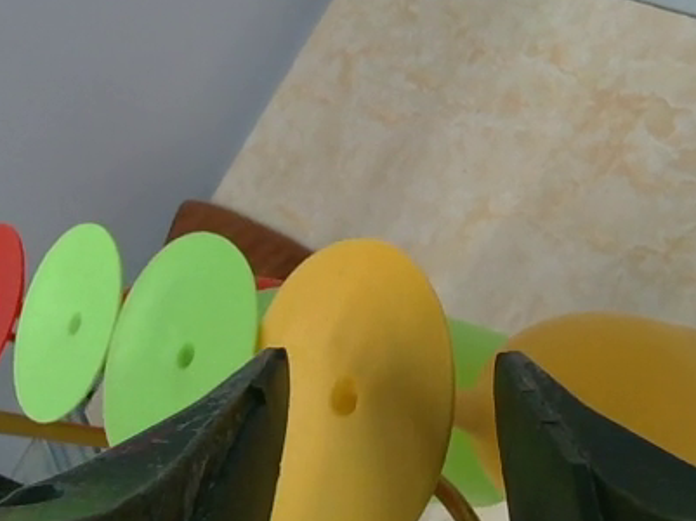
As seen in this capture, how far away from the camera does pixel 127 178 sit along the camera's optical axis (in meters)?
0.85

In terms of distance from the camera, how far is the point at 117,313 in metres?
0.24

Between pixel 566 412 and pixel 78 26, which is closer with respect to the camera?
pixel 566 412

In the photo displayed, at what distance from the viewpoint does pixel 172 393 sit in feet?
0.70

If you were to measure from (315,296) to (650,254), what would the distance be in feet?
1.17

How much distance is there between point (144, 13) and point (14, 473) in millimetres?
647

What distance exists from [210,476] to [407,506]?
0.236 feet

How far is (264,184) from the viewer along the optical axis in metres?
0.79

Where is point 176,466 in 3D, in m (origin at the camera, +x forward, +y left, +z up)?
(0.081, 0.020, -0.024)

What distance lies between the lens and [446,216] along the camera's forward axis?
59.1 cm

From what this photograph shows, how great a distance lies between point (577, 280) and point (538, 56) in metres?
0.21

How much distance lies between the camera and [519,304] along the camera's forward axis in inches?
20.29

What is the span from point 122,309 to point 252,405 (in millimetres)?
148

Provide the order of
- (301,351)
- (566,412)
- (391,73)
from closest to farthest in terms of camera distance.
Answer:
(566,412) < (301,351) < (391,73)

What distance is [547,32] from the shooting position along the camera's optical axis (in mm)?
573

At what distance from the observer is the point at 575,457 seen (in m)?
0.08

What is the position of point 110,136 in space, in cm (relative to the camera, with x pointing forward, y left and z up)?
(81.3, 27.4, 14.4)

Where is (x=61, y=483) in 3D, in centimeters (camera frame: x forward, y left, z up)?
(7.6, 3.1, -2.4)

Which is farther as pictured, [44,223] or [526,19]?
[44,223]

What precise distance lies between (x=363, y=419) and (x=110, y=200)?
76.0cm

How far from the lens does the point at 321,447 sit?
16.2cm

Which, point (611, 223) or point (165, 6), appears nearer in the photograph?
point (611, 223)

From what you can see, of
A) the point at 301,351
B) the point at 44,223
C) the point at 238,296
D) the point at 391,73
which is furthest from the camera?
the point at 44,223
